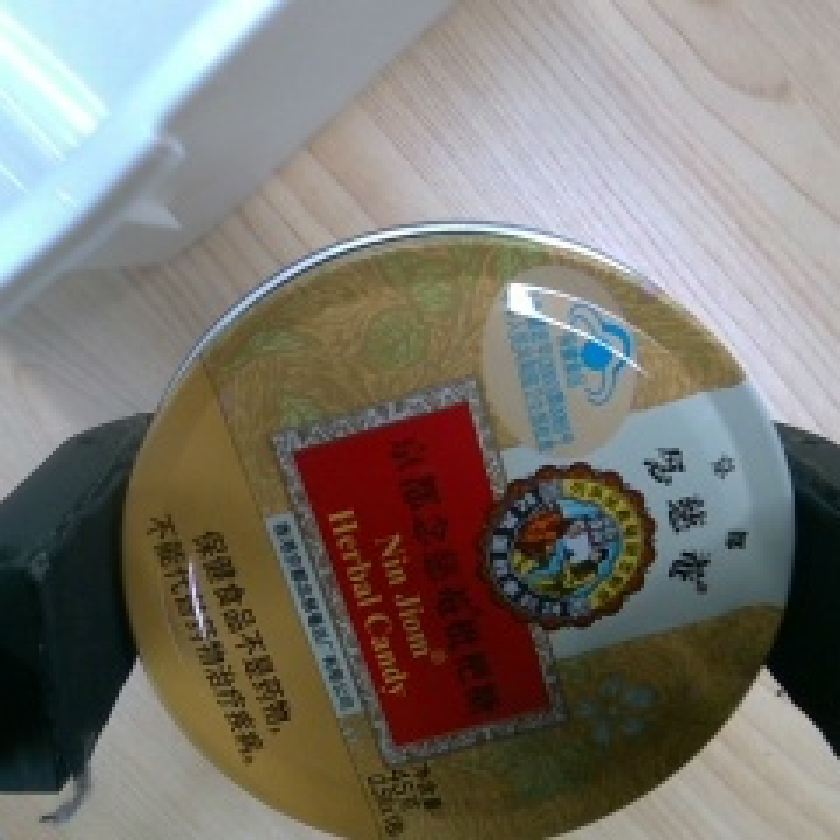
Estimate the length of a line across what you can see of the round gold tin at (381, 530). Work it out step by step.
Actual span ≈ 5.9 cm
Endpoints: (127, 530), (792, 530)
Span in pixels = 792 - 127 = 665 px
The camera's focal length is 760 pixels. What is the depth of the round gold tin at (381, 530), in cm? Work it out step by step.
Depth = focal length × actual span / span in pixels = 760 × 5.9 / 665 = 6.7 cm
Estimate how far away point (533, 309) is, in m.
0.06
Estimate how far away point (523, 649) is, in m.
0.07
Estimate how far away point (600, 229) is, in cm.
22.4
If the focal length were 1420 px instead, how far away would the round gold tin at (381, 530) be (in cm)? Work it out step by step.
Depth = focal length × actual span / span in pixels = 1420 × 5.9 / 665 = 12.6 cm
